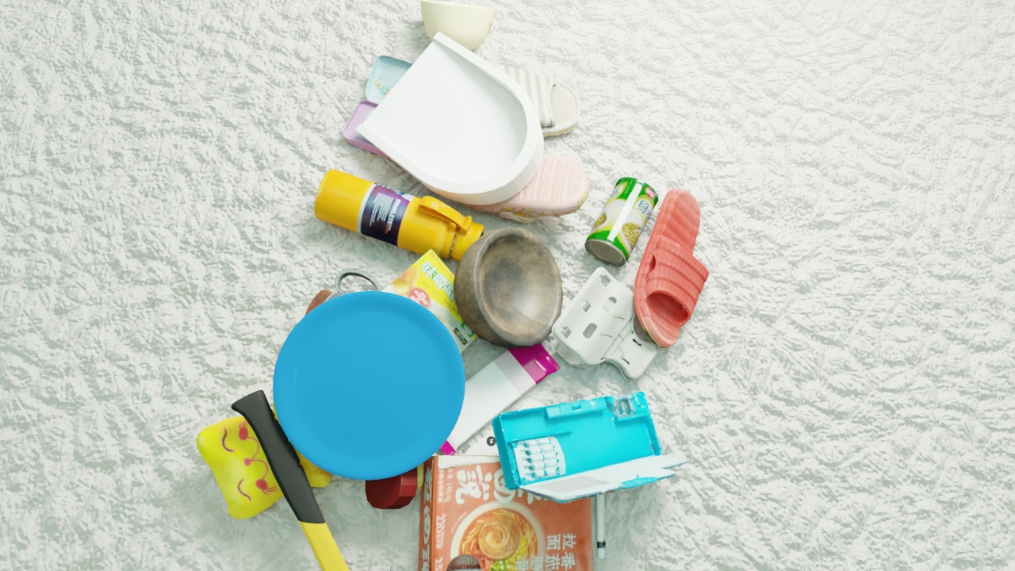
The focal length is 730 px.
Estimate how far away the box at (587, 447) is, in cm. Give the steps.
Edges: (509, 489), (683, 460)
True size across the view ≈ 21.9 cm
Apparent size = √((683 - 509)² + (489 - 460)²) = 176 px
Depth = focal length · true size / apparent size = 730 · 21.9 / 176 = 90.8 cm
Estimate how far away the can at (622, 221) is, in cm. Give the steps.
Edges: (642, 181), (601, 260)
True size across the view ≈ 12.9 cm
Apparent size = √((642 - 601)² + (260 - 181)²) = 89 px
Depth = focal length · true size / apparent size = 730 · 12.9 / 89 = 105.8 cm
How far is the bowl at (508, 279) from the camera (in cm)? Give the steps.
Edges: (508, 226), (508, 347)
True size across the view ≈ 16.3 cm
Apparent size = 347 - 226 = 121 px
Depth = focal length · true size / apparent size = 730 · 16.3 / 121 = 98.3 cm
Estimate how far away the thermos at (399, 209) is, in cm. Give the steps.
Edges: (318, 188), (476, 240)
True size across the view ≈ 23.4 cm
Apparent size = √((476 - 318)² + (240 - 188)²) = 166 px
Depth = focal length · true size / apparent size = 730 · 23.4 / 166 = 102.9 cm
